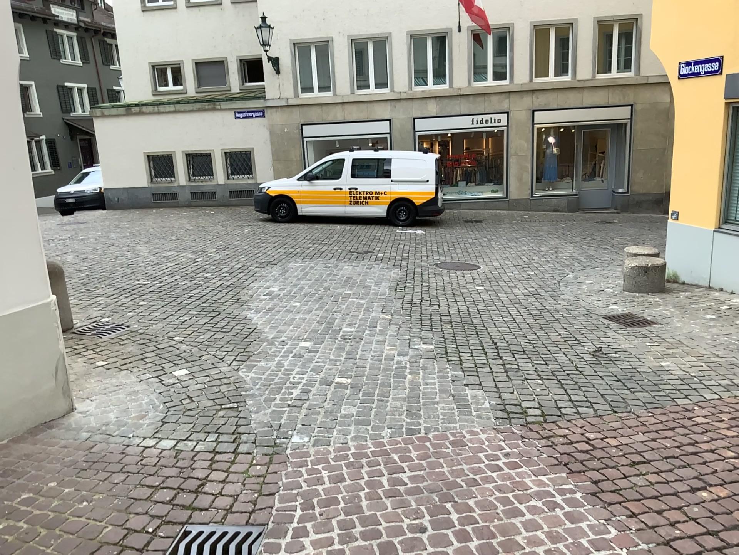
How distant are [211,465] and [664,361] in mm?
3609

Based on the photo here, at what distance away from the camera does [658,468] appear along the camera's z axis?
3.21 meters

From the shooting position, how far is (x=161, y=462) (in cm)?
330

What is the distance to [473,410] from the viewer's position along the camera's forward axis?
4008 millimetres

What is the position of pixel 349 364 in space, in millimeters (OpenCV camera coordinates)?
(-109, 678, 4824)

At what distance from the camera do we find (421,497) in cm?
294

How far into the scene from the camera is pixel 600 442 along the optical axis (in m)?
3.53

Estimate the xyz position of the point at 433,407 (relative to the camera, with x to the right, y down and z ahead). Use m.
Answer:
(0.46, 0.86, 4.06)

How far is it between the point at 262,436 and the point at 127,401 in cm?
107

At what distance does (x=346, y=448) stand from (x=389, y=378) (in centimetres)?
111

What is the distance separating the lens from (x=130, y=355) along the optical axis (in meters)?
4.93

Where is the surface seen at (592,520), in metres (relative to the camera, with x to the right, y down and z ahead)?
(1.02, 1.08, 2.73)

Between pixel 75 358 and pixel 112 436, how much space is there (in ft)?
5.01

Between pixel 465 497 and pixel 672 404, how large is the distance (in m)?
1.96

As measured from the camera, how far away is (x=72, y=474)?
3.16m

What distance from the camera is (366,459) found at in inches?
132

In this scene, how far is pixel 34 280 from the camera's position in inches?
145
